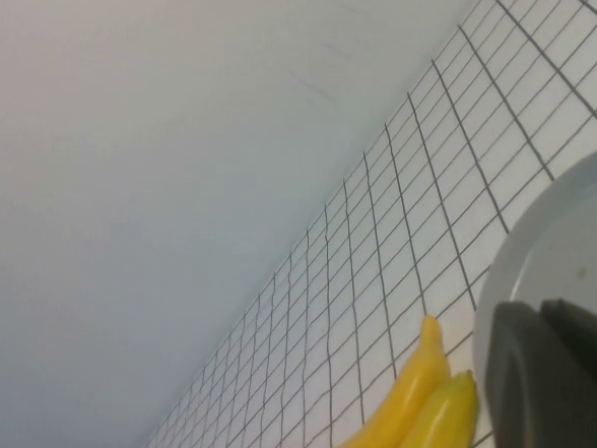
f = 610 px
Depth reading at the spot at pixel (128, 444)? 119.6cm
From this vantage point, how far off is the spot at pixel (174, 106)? 79.6cm
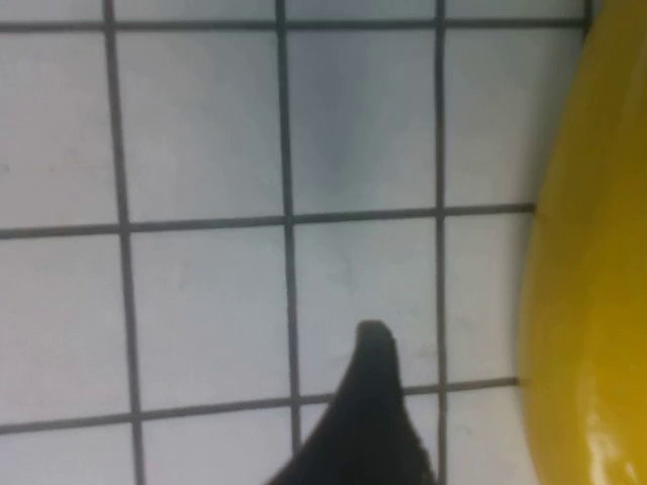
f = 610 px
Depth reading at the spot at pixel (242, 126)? 15.3cm
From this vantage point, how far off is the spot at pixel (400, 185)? 16.1cm
